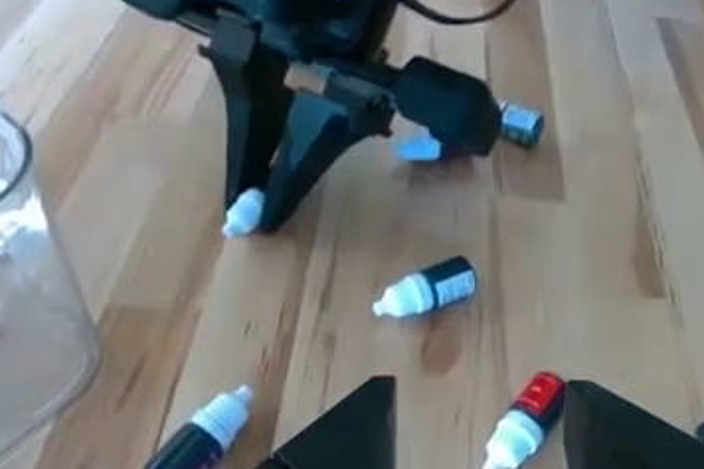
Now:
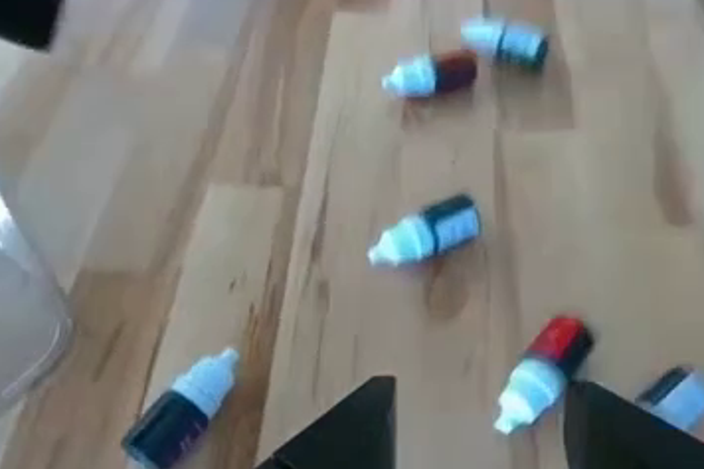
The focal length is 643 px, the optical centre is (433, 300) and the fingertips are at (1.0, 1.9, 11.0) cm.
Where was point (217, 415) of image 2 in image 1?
[231, 448]
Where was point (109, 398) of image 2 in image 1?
[131, 428]
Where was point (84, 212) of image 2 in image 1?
[113, 250]
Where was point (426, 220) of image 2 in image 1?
[427, 278]
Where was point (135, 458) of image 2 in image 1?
out of view
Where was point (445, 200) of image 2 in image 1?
[445, 261]
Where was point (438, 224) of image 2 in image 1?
[437, 282]
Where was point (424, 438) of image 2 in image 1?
out of view
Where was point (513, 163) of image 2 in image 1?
[506, 230]
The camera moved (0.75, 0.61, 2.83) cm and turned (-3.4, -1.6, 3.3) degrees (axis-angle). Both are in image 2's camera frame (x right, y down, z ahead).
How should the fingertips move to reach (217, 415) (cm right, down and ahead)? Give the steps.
In image 1: (231, 448)
Lens distortion: small
Corrected for the turn = (231, 448) rotated by (3.4, 1.6, -3.3) degrees = (260, 418)
Parallax in x = 260 - 217 = 43 px
Pixels from centre = 260 - 433 = -173 px
Depth = (focal length * move right - pixels from centre * move ahead) / parallax = (643 * 0.75 - (-173) * 2.83) / 43 = (482.25 - (-489.59)) / 43 = 971.84 / 43 = 22.6 cm
Right of the camera = (x - centre x) * depth / focal length = (217 - 433) * 22.6 / 643 = -7.6 cm
Down from the camera = (y - centre y) * depth / focal length = (415 - 300) * 22.6 / 643 = 4.0 cm
Offset = (right, down, depth) - fingertips = (-7.6, 4.0, 22.6) - (1.0, 1.9, 11.0) = (-8.6, 2.1, 11.6) cm
Between the fingers? no
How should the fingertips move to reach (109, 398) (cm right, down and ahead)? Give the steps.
In image 1: (131, 428)
Lens distortion: small
Corrected for the turn = (131, 428) rotated by (3.4, 1.6, -3.3) degrees = (162, 404)
Parallax in x = 162 - 109 = 53 px
Pixels from centre = 162 - 433 = -271 px
Depth = (focal length * move right - pixels from centre * move ahead) / parallax = (643 * 0.75 - (-271) * 2.83) / 53 = (482.25 - (-766.93)) / 53 = 1249.18 / 53 = 23.6 cm
Right of the camera = (x - centre x) * depth / focal length = (109 - 433) * 23.6 / 643 = -11.9 cm
Down from the camera = (y - centre y) * depth / focal length = (398 - 300) * 23.6 / 643 = 3.6 cm
Offset = (right, down, depth) - fingertips = (-11.9, 3.6, 23.6) - (1.0, 1.9, 11.0) = (-12.9, 1.7, 12.6) cm
Between the fingers? no
